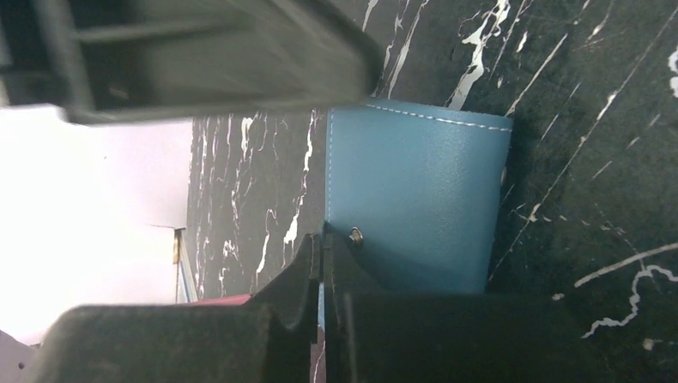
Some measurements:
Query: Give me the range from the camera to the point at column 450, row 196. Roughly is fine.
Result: About 4 inches from the camera.
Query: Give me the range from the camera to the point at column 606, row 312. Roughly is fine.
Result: About 4 inches from the camera.
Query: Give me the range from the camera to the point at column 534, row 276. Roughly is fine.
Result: About 4 inches from the camera.
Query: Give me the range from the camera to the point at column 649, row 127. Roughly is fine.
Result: About 3 inches from the camera.
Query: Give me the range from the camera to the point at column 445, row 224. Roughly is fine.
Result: About 4 inches from the camera.
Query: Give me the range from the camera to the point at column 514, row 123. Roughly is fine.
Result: About 4 inches from the camera.
